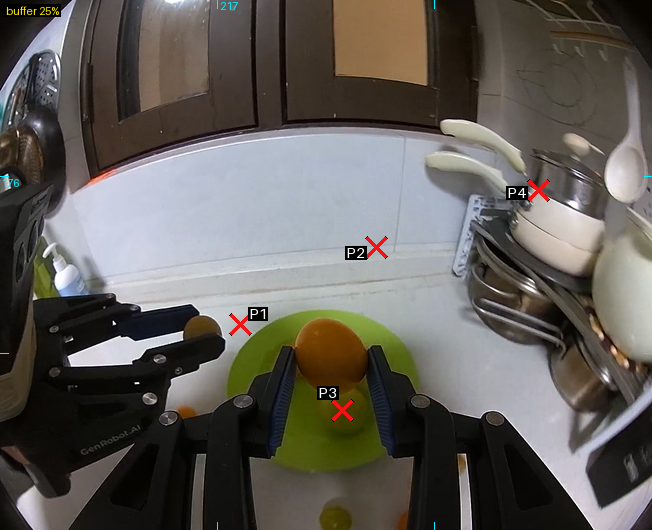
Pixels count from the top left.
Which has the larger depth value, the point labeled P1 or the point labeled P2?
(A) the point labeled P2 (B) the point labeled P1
(A)
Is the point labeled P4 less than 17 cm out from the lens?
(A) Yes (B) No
(B)
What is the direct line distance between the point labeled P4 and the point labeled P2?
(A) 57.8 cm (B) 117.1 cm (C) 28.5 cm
(C)
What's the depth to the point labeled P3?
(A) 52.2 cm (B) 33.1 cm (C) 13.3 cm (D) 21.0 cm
(D)
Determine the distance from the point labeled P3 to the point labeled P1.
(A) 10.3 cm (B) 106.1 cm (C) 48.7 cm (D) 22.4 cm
(D)
